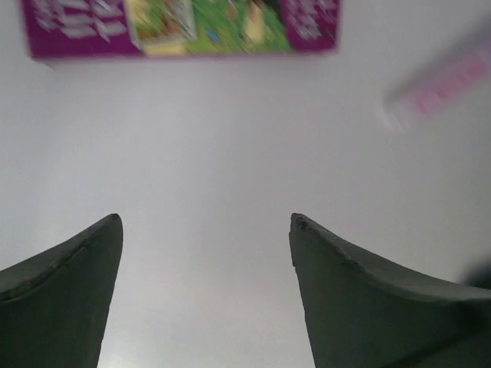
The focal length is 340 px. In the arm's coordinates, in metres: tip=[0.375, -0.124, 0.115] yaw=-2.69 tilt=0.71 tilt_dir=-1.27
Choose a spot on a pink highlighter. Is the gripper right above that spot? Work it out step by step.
Pink highlighter: at (429, 94)
Where the gripper would land: (188, 181)
Offset right in the picture ≈ 0.189 m
Offset up in the picture ≈ 0.064 m
Picture right, in the arm's axes = (cos(yaw), sin(yaw)) = (cos(-2.69), sin(-2.69)) = (-0.900, -0.436)
Picture up, in the arm's axes = (-sin(yaw), cos(yaw)) = (0.436, -0.900)
Move = offset right × picture right + offset up × picture up = 0.189 × (-0.900, -0.436) + 0.064 × (0.436, -0.900) = (-0.142, -0.140) m
Goal = tip + move = (0.375, -0.124) + (-0.142, -0.140) = (0.233, -0.264) m
Length of the move = √((-0.142)² + (-0.140)²) = 0.199 m
Lined up (within 0.02 m)? 0.199 ≥ 0.02, so no
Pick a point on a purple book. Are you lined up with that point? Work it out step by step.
Purple book: at (82, 25)
Where the gripper would land: (188, 181)
Offset right in the picture ≈ -0.066 m
Offset up in the picture ≈ 0.103 m
Picture right, in the arm's axes = (cos(yaw), sin(yaw)) = (cos(-2.69), sin(-2.69)) = (-0.900, -0.436)
Picture up, in the arm's axes = (-sin(yaw), cos(yaw)) = (0.436, -0.900)
Move = offset right × picture right + offset up × picture up = -0.066 × (-0.900, -0.436) + 0.103 × (0.436, -0.900) = (0.104, -0.064) m
Goal = tip + move = (0.375, -0.124) + (0.104, -0.064) = (0.479, -0.188) m
Length of the move = √(0.104² + (-0.064)²) = 0.122 m
Lined up (within 0.02 m)? 0.122 ≥ 0.02, so no
